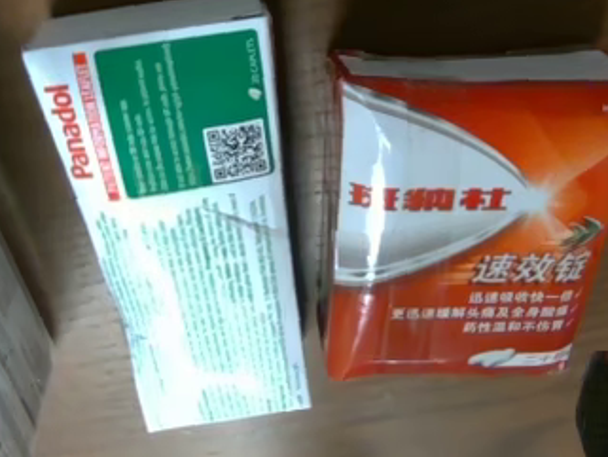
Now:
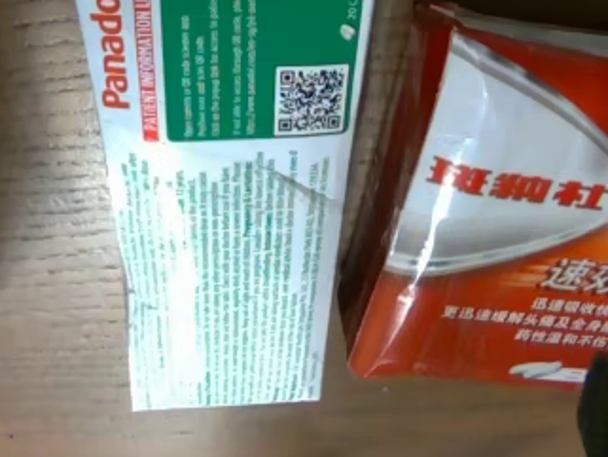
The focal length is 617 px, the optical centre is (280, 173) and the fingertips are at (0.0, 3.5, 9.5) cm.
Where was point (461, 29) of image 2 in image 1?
[347, 77]
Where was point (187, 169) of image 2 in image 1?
[148, 220]
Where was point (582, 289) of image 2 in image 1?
[511, 280]
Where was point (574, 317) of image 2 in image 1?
[512, 306]
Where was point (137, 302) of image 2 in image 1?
[132, 334]
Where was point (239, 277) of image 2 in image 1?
[211, 304]
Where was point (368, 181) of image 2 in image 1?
[324, 208]
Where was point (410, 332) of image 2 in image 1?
[367, 336]
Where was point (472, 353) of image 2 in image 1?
[428, 349]
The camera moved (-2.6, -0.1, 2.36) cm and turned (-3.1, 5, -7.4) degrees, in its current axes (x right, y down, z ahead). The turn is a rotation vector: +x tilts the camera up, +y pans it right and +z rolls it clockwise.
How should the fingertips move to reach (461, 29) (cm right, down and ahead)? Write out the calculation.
Same point in image 1: (347, 77)
Lens distortion: small
Without the rotation = (347, 77) rotated by (3.1, -5, 7.4) degrees = (307, 49)
Shift in x = 307 - 461 = -154 px
Pixels from centre = 307 - 280 = 27 px
Depth = (focal length * move right - pixels from centre * move ahead) / shift = (617 * (-2.6) - 27 * 2.36) / (-154) = (-1604.2 - 63.72) / (-154) = -1667.92 / (-154) = 10.8 cm
Right of the camera = (x - centre x) * depth / focal length = (461 - 280) * 10.8 / 617 = 3.2 cm
Down from the camera = (y - centre y) * depth / focal length = (29 - 173) * 10.8 / 617 = -2.5 cm
Offset = (right, down, depth) - fingertips = (3.2, -2.5, 10.8) - (0.0, 3.5, 9.5) = (3.2, -6.0, 1.3) cm
Between the fingers? no
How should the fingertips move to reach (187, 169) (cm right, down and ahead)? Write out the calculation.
Same point in image 1: (148, 220)
Lens distortion: small
Without the rotation = (148, 220) rotated by (3.1, -5, 7.4) degrees = (88, 166)
Shift in x = 88 - 187 = -99 px
Pixels from centre = 88 - 280 = -192 px
Depth = (focal length * move right - pixels from centre * move ahead) / shift = (617 * (-2.6) - (-192) * 2.36) / (-99) = (-1604.2 - (-453.12)) / (-99) = -1151.08 / (-99) = 11.6 cm
Right of the camera = (x - centre x) * depth / focal length = (187 - 280) * 11.6 / 617 = -1.7 cm
Down from the camera = (y - centre y) * depth / focal length = (169 - 173) * 11.6 / 617 = -0.1 cm
Offset = (right, down, depth) - fingertips = (-1.7, -0.1, 11.6) - (0.0, 3.5, 9.5) = (-1.7, -3.6, 2.1) cm
Between the fingers? no
